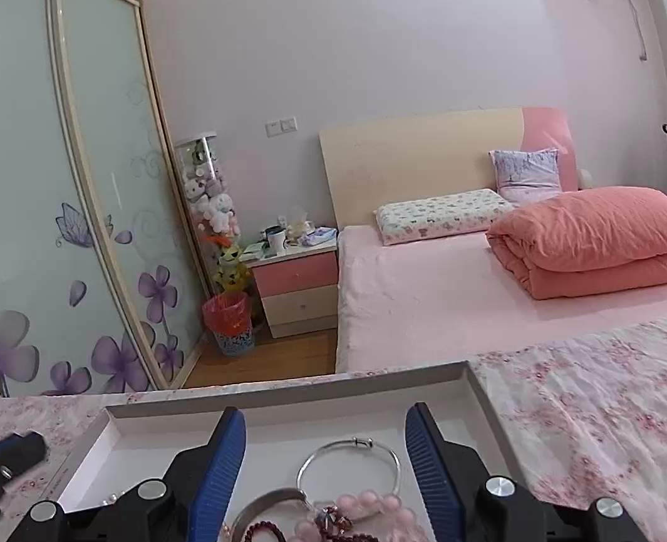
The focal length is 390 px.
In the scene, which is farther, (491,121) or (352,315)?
(491,121)

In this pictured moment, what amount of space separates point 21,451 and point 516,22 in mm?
2635

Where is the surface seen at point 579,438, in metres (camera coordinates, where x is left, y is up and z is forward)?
(-0.169, -0.108, 0.205)

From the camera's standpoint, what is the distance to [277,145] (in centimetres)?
210.6

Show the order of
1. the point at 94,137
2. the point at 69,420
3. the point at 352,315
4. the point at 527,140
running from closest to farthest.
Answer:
1. the point at 69,420
2. the point at 352,315
3. the point at 94,137
4. the point at 527,140

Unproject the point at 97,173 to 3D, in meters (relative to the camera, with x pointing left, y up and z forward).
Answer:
(1.002, 0.446, 1.405)

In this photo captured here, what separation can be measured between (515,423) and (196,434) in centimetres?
25.3

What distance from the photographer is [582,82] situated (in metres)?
1.866

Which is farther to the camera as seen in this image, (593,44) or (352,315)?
(593,44)

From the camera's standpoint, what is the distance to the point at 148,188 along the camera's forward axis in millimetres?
1832

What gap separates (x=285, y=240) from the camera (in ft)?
6.733

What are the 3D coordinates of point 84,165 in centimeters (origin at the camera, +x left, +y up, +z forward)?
(99.4, 45.5, 128.8)

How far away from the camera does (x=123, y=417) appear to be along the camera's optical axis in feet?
0.985

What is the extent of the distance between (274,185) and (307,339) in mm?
896

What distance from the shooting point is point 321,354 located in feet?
5.930

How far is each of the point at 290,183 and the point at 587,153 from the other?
1888mm

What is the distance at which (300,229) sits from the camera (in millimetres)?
2090

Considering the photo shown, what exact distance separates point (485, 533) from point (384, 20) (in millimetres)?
2341

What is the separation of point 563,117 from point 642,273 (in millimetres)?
1460

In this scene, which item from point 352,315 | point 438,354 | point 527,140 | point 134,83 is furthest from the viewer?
point 527,140

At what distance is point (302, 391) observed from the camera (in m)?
0.287

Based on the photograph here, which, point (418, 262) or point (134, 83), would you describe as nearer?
point (418, 262)

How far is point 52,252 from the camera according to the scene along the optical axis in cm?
111.5
